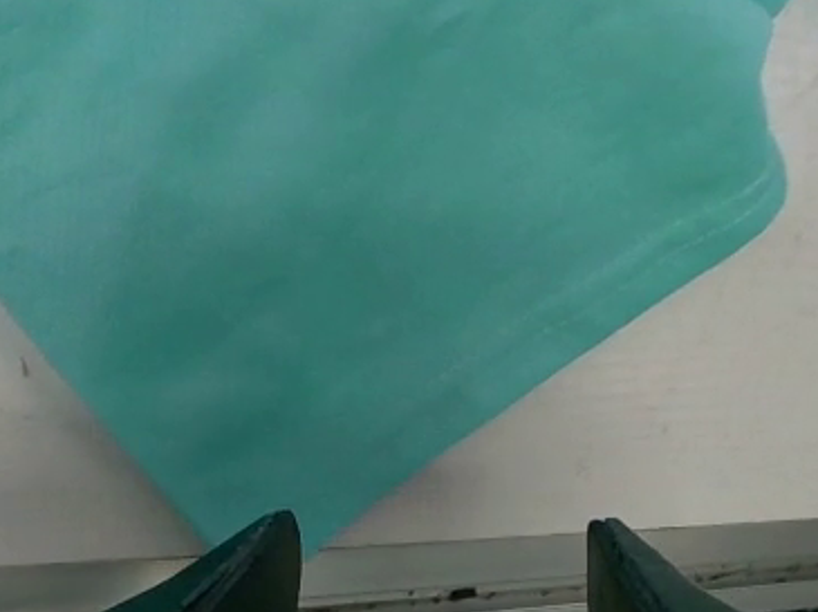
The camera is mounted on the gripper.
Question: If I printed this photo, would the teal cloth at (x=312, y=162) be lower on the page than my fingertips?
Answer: No.

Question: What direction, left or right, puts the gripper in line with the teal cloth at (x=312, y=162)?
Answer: Left.

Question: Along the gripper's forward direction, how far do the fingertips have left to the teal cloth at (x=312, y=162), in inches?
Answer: 2.8 in.

